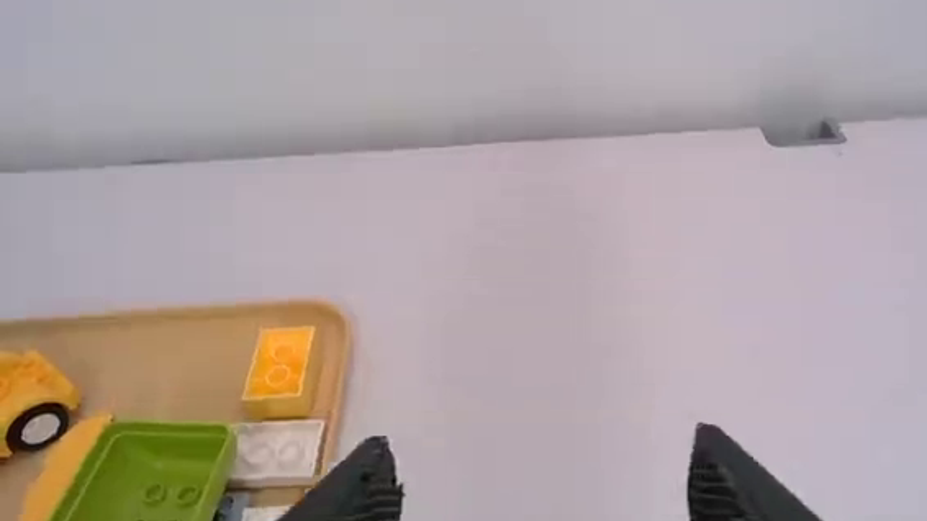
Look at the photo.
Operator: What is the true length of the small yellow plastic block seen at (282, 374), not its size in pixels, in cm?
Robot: About 5.2 cm.
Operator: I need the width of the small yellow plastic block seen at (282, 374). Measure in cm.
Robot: About 3.7 cm.
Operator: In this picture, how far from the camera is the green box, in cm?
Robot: About 29.5 cm.
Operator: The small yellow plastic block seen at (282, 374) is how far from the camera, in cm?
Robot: About 35.3 cm.
